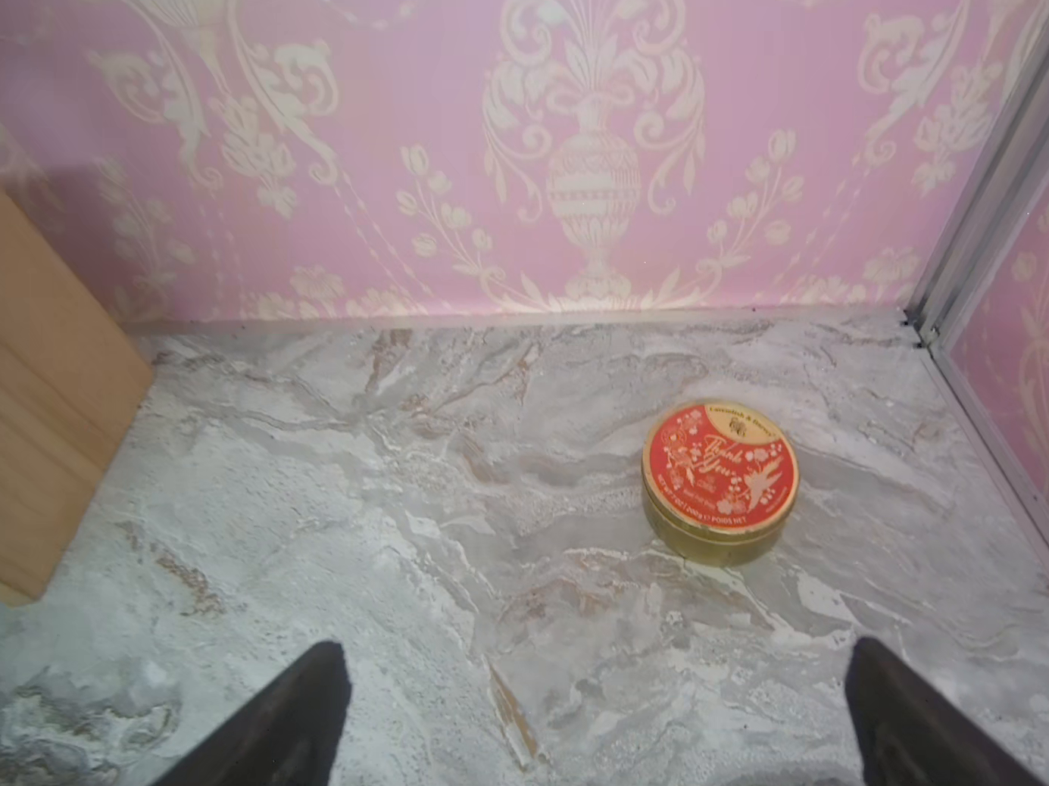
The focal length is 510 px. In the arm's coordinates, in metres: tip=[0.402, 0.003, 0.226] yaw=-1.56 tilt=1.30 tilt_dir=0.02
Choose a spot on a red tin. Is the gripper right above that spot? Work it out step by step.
Red tin: at (722, 475)
Where the gripper would land: below the picture
Error right in the picture ≈ 0.077 m
Error up in the picture ≈ 0.162 m
Picture right, in the arm's axes = (cos(yaw), sin(yaw)) = (cos(-1.56), sin(-1.56)) = (0.011, -1.000)
Picture up, in the arm's axes = (-sin(yaw), cos(yaw)) = (1.000, 0.011)
Move = error right × picture right + error up × picture up = 0.077 × (0.011, -1.000) + 0.162 × (1.000, 0.011) = (0.163, -0.075) m
Target = tip + move = (0.402, 0.003) + (0.163, -0.075) = (0.565, -0.072) m
Length of the move = √(0.163² + (-0.075)²) = 0.179 m
Lined up (within 0.02 m)? 0.179 ≥ 0.02, so no
